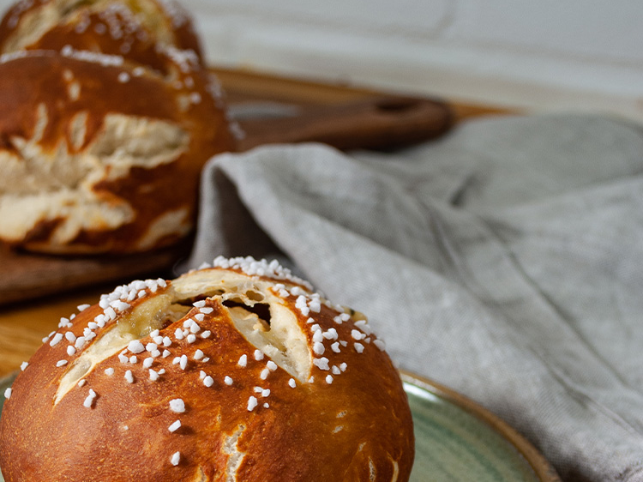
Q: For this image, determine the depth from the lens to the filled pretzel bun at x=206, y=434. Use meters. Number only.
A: 0.335
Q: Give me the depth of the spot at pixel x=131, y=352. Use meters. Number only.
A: 0.347
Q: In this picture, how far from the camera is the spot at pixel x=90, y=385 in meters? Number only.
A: 0.343
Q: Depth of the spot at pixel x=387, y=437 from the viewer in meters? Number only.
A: 0.355
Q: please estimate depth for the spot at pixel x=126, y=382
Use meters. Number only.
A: 0.340
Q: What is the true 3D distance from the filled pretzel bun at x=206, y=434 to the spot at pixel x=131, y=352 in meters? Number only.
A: 0.031
